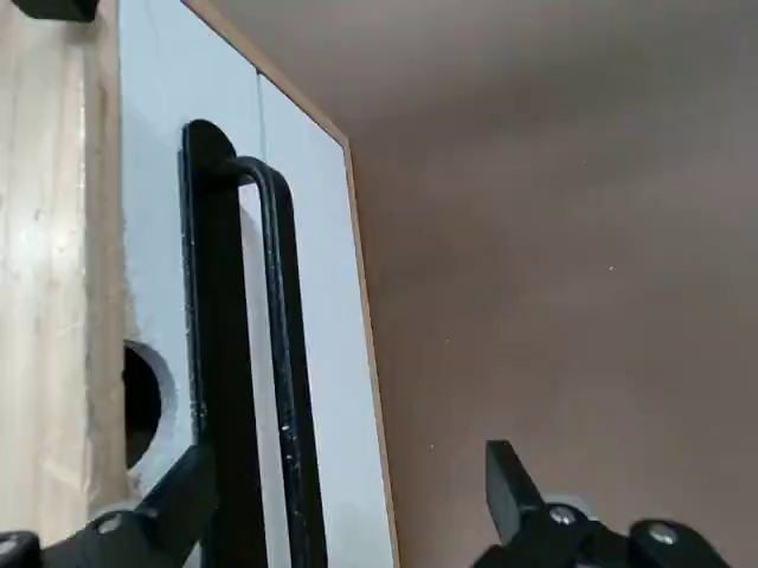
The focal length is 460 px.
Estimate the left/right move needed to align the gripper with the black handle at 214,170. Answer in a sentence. The left/right gap between the gripper fingers and the black handle at 214,170 measures 5.7 centimeters left.
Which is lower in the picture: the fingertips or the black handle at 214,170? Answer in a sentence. The fingertips are lower in the picture.
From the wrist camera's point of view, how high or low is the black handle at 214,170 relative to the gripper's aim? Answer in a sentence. The TCP, moving up or down in the tool frame to center on the black handle at 214,170, needs to go 9.6 centimeters up.
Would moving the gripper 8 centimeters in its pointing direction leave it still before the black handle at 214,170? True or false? false
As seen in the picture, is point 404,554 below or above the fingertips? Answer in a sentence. Point 404,554 appears below the fingertips in the picture.
